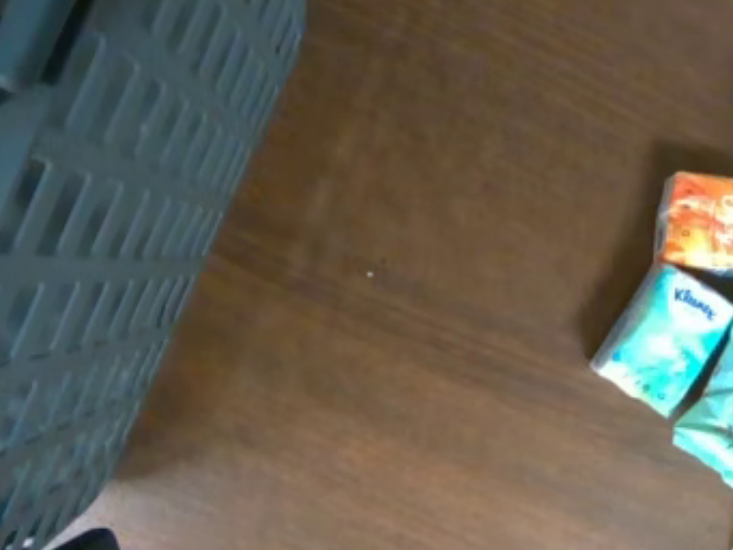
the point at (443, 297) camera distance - 42 cm
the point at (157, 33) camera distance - 22 cm
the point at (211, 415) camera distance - 44 cm
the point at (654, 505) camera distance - 40 cm
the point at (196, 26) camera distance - 25 cm
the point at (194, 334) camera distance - 44 cm
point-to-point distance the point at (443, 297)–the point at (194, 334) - 15 cm
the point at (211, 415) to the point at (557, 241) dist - 23 cm
